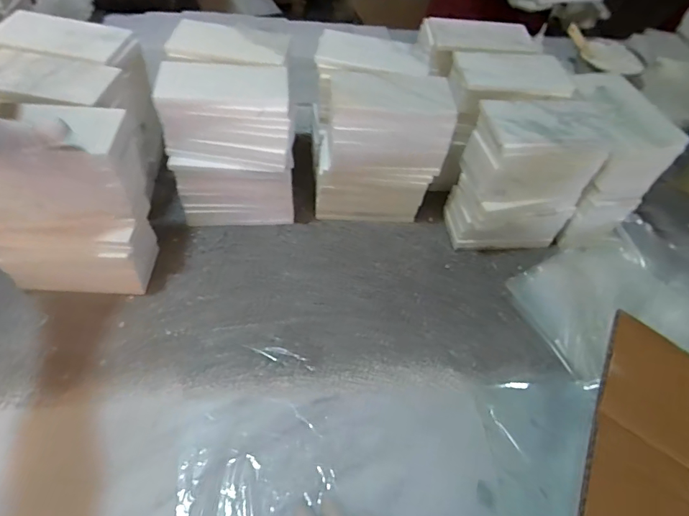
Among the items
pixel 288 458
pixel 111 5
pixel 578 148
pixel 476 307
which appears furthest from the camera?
pixel 111 5

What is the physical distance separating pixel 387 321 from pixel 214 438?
24.7 centimetres

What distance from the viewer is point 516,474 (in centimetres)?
46.6

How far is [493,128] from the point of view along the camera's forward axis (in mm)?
545

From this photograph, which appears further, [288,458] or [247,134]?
[247,134]

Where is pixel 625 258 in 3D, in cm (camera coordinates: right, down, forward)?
(41.6, 0.1, 66.5)

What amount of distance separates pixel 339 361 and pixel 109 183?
318 mm

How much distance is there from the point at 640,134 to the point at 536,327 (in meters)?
0.276

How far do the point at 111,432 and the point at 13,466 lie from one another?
0.278ft

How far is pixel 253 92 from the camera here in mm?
533

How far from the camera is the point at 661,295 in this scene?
598 millimetres

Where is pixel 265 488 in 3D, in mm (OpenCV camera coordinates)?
(-77, 225, 438)

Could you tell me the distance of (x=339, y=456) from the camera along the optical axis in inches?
18.17

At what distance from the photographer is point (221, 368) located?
0.519m

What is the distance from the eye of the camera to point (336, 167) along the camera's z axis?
60.5 centimetres

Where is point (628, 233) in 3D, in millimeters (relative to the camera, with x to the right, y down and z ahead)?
(438, -37, 694)

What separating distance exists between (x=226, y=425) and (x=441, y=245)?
39.6 centimetres

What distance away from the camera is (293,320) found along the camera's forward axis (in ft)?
1.879

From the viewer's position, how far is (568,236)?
0.690 metres

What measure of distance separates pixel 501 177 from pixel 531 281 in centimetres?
16.7

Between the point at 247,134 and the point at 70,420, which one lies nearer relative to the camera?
the point at 70,420

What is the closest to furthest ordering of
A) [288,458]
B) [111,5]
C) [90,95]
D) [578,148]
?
1. [288,458]
2. [90,95]
3. [578,148]
4. [111,5]
